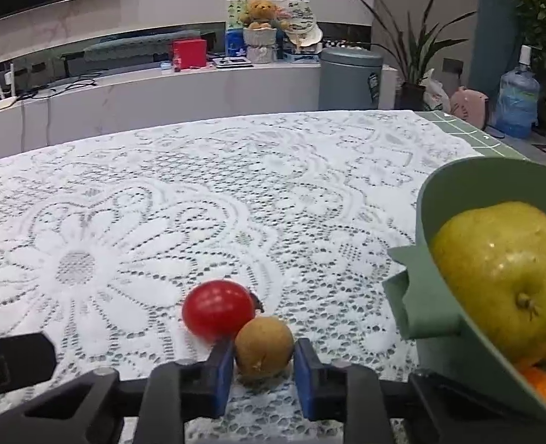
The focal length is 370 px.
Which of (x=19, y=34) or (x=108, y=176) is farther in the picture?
(x=19, y=34)

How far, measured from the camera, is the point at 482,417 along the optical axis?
63 mm

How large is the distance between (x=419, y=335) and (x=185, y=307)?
0.388 feet

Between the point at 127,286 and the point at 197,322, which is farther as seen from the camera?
the point at 127,286

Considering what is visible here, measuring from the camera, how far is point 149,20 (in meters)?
1.43

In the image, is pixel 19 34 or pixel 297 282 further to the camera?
pixel 19 34

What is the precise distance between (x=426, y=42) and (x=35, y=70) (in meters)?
1.88

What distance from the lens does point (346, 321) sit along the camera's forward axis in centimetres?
19.2

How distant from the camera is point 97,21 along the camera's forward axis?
4.411 ft

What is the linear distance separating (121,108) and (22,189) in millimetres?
1145

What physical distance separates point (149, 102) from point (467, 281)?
4.801ft

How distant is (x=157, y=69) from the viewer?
1463mm

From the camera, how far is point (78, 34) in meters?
1.34

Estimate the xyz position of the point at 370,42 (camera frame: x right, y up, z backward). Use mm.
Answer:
(509, 949, -1781)

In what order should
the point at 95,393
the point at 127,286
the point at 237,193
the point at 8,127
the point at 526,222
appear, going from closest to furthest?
1. the point at 95,393
2. the point at 526,222
3. the point at 127,286
4. the point at 237,193
5. the point at 8,127

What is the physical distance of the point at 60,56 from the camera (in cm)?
138.7

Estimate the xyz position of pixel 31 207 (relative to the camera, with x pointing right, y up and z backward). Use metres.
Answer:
(-0.220, 0.018, -0.294)

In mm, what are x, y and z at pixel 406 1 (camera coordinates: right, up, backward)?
(710, 1190, -1679)

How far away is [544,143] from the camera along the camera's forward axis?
75.53 inches

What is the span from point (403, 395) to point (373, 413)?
0.02 m

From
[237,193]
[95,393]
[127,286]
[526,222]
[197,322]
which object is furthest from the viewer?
[237,193]

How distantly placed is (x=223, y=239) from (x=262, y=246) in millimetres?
28

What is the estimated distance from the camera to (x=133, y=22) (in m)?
1.40
